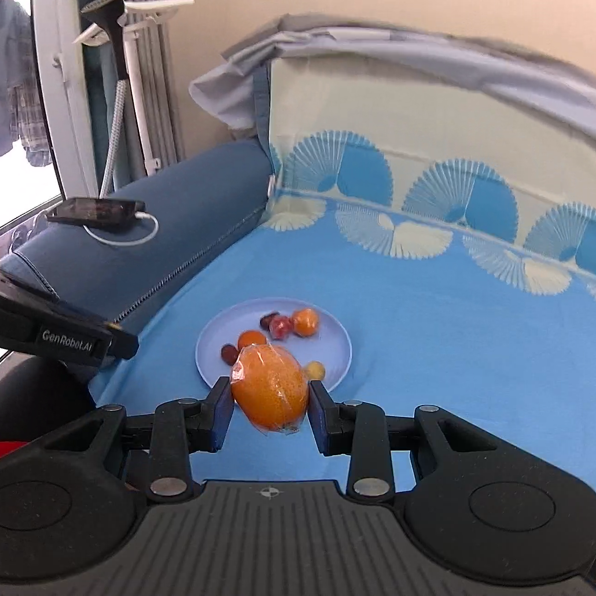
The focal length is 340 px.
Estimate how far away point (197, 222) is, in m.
0.580
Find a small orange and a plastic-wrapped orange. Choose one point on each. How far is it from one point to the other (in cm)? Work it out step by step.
Small orange: pixel (305, 320), depth ≈ 46.2 cm
Plastic-wrapped orange: pixel (267, 379), depth ≈ 12.2 cm
Offset across the image ≈ 4.7 cm
Depth offset = 46.2 − 12.2 = 34.0 cm
Straight-line distance = √(offset across the image² + depth offset²) = √(4.7² + 34.0²) = 34.3 cm
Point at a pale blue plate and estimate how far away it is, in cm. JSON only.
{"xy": [328, 347], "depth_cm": 45.3}
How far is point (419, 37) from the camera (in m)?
0.526
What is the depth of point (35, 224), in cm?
194.0
